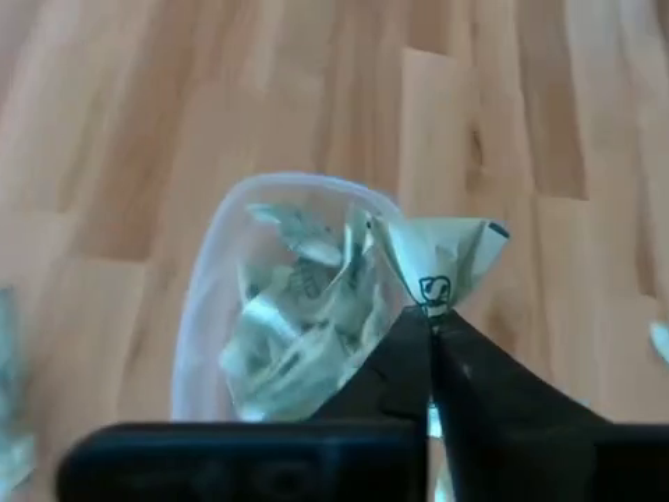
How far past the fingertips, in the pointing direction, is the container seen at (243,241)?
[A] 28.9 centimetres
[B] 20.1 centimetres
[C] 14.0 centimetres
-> [C] 14.0 centimetres
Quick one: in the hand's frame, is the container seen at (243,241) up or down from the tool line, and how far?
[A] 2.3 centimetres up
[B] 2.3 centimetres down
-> [B] 2.3 centimetres down
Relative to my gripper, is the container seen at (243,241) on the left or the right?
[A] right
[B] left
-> [B] left
